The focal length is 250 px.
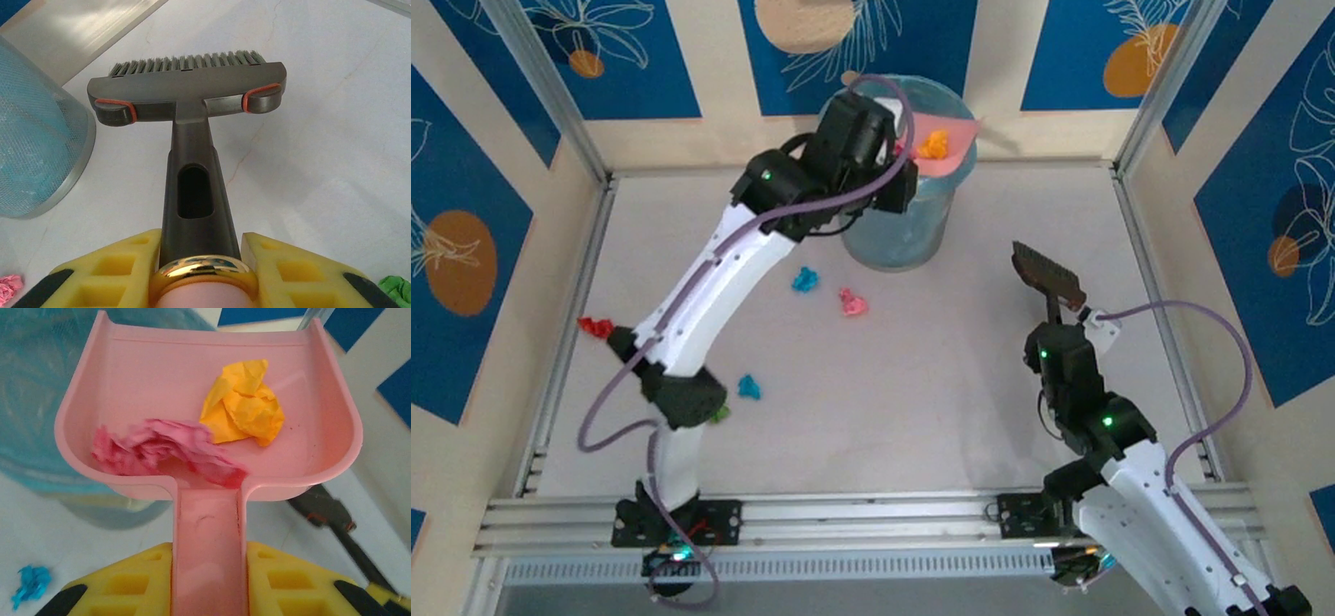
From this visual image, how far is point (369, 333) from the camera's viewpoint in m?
0.546

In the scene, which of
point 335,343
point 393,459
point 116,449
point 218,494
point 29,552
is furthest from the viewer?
point 335,343

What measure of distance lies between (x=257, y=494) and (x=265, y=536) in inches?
16.34

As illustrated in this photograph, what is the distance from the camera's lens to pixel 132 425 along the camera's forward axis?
145 mm

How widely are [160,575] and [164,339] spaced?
150mm

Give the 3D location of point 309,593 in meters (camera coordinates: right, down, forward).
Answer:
(0.026, 0.033, 0.063)

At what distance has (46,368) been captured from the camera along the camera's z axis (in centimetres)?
28.8

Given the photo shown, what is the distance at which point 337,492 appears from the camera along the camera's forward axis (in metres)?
0.574

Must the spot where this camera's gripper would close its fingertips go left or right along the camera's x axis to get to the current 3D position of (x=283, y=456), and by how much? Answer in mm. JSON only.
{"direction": "right", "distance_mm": 41}

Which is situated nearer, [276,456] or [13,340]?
[276,456]

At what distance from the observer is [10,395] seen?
0.242 m

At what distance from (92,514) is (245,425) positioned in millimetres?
385

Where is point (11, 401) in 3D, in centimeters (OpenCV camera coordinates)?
(-18.7, -5.8, 24.0)

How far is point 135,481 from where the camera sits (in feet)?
0.308

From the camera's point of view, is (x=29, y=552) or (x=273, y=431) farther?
(x=29, y=552)

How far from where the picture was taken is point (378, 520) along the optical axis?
56.4cm

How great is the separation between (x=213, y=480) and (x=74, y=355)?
11.07 inches

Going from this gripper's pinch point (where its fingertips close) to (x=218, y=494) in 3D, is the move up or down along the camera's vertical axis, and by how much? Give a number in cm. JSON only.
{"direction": "up", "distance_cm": 2.3}

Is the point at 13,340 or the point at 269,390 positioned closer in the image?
the point at 269,390

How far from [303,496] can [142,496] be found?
1.073 ft

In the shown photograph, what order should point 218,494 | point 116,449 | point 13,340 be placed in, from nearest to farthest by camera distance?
1. point 218,494
2. point 116,449
3. point 13,340

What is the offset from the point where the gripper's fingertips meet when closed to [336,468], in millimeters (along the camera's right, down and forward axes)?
(51, -32, 8)

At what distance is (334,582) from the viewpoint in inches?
2.59

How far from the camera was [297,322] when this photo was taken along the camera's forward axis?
0.651 meters

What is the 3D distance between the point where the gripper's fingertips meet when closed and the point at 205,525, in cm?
1.3

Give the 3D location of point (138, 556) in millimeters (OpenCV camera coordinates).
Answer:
(-22, 31, 82)

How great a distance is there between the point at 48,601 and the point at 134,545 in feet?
0.466
